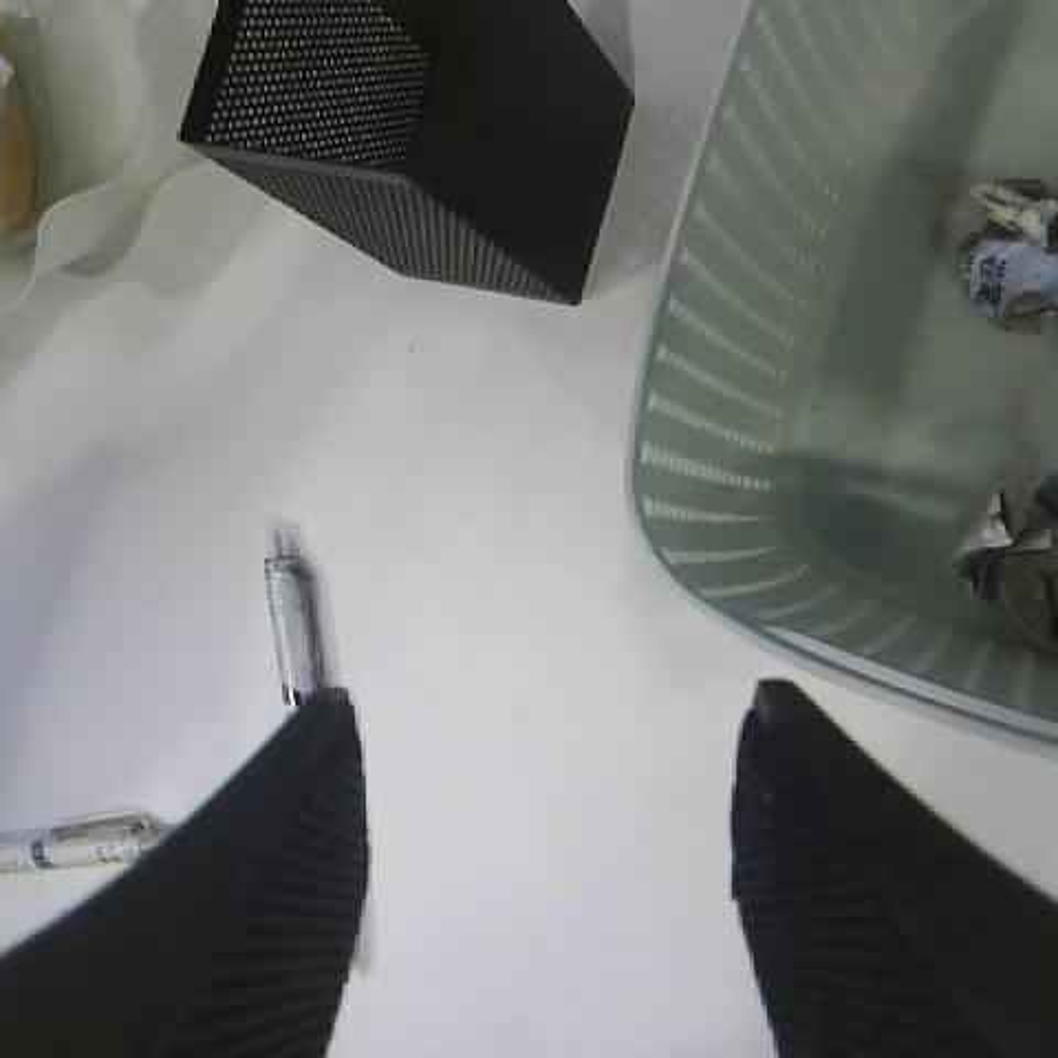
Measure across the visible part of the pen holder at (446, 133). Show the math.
Actual size: about 12.9 cm
Opposite edges: (196, 86), (617, 161)
Size in pixels = sqrt((617 - 196)^2 + (161 - 86)^2) = 428 px
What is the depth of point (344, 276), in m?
0.388
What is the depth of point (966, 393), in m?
0.296
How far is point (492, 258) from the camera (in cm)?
31.0
